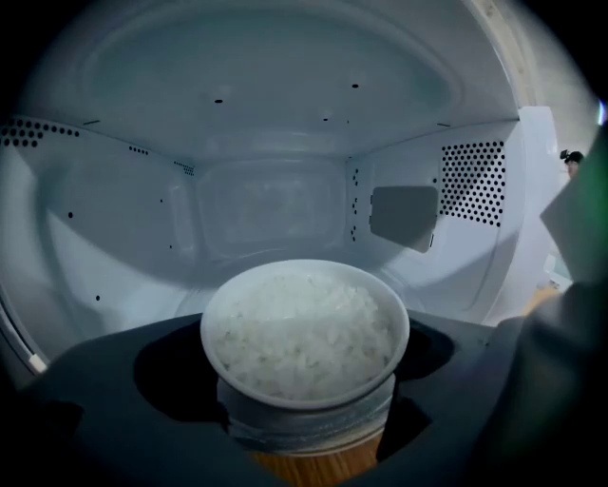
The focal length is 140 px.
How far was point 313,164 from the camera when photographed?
0.798 ft

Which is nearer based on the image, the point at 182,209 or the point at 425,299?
the point at 425,299

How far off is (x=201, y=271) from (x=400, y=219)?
304mm

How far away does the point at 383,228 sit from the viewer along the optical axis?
0.638ft

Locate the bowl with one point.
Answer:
(304,332)

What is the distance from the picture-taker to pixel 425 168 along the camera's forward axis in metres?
0.115

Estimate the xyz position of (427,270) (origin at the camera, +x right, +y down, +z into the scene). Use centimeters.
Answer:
(13.3, 2.9, 12.9)

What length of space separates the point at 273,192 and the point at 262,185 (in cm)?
2.2

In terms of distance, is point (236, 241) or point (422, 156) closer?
point (422, 156)

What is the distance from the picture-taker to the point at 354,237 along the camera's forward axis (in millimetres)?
266

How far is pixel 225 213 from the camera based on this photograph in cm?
22.8

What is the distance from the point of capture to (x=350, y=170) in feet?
0.824

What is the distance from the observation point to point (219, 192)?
0.215 metres

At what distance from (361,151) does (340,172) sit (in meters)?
0.064

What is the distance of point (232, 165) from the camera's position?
21.0cm

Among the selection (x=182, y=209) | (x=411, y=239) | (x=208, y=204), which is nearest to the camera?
(x=411, y=239)

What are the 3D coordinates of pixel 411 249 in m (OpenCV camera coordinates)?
(0.127, 0.007, 0.149)

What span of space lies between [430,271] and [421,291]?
27mm
